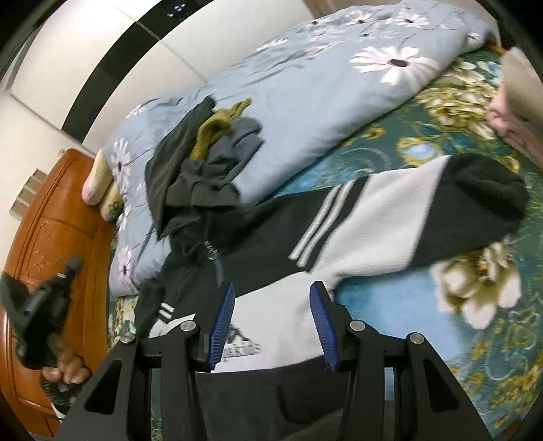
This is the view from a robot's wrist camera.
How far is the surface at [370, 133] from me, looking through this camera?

0.315 m

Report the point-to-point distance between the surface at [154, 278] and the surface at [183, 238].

0.173 m

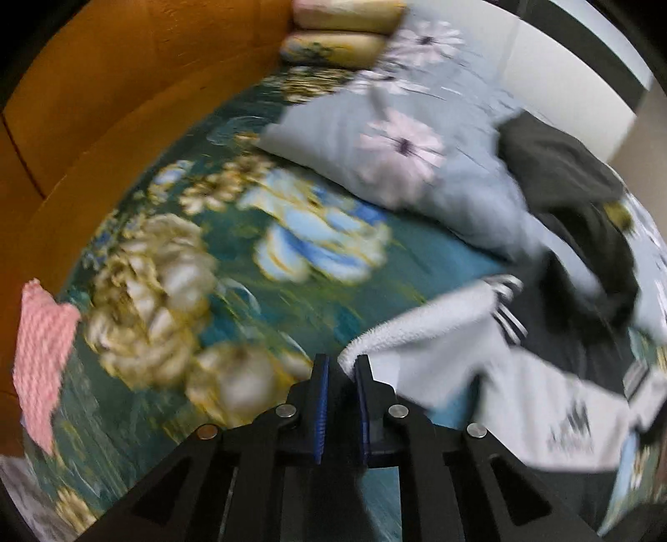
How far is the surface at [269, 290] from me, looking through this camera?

0.282 m

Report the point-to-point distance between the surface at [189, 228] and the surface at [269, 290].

0.163 m

